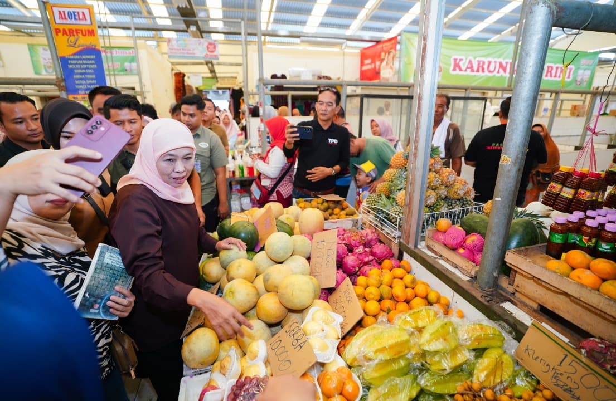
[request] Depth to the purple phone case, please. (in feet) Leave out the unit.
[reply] 2.5
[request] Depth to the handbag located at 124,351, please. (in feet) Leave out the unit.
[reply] 3.9
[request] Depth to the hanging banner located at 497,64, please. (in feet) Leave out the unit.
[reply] 16.2
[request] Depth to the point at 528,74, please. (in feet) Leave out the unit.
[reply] 3.1
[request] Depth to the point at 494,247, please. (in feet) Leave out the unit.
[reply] 3.5
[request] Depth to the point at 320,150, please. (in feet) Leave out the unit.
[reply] 7.9
